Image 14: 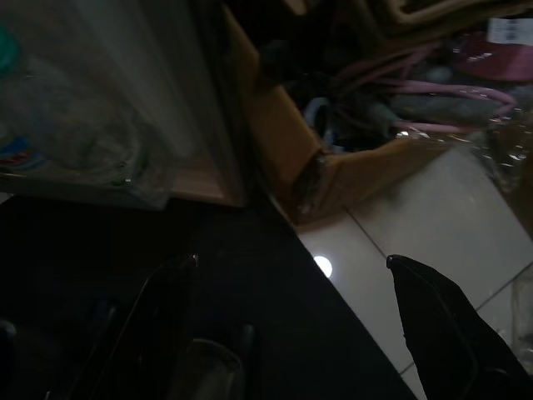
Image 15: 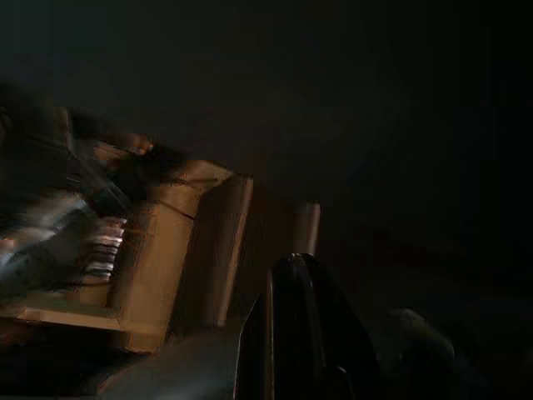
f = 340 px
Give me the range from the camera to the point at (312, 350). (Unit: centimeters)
7.1 cm.

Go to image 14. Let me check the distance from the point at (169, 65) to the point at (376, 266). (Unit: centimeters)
55.7 cm.

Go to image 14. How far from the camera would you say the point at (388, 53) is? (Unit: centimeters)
30.0 cm.

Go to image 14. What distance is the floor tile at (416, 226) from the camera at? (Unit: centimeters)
66.9 cm.

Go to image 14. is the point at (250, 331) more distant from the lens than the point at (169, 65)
Yes.

